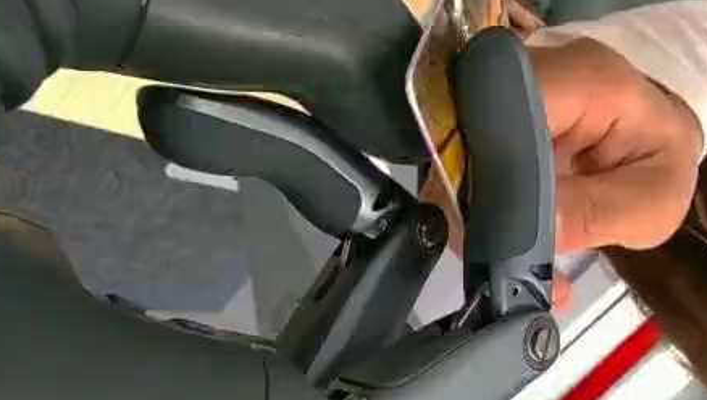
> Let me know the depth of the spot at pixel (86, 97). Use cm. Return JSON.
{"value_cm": 49.6}
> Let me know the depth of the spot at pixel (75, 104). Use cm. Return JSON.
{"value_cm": 49.7}
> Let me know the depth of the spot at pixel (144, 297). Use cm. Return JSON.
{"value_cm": 186.8}
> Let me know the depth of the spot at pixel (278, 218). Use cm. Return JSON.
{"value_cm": 135.8}
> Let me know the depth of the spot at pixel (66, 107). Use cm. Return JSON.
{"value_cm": 49.5}
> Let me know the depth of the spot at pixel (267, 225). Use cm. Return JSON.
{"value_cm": 137.7}
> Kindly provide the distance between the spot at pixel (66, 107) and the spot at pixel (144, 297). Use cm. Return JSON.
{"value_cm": 144.3}
